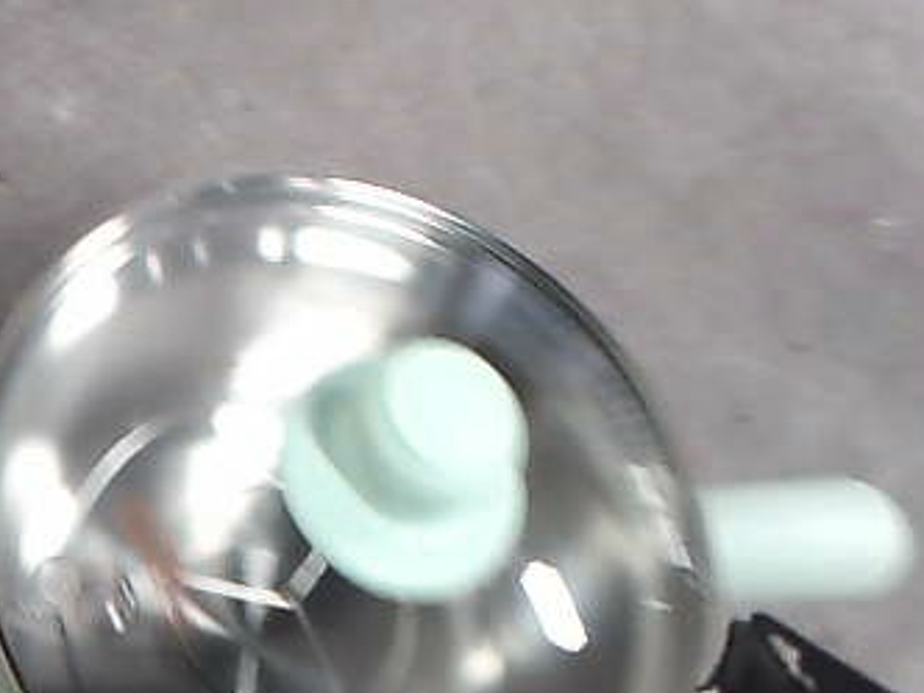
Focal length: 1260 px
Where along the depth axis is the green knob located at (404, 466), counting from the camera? 22.3 cm.
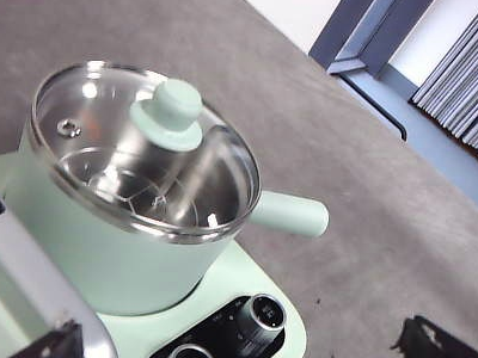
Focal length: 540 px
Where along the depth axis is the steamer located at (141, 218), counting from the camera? 30.5 cm.
